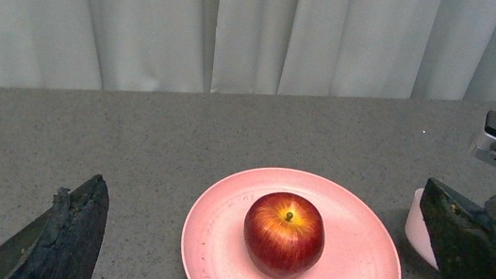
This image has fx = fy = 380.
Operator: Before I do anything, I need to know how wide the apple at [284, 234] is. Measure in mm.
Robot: roughly 77 millimeters
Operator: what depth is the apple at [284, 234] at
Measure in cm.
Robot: roughly 35.2 centimeters
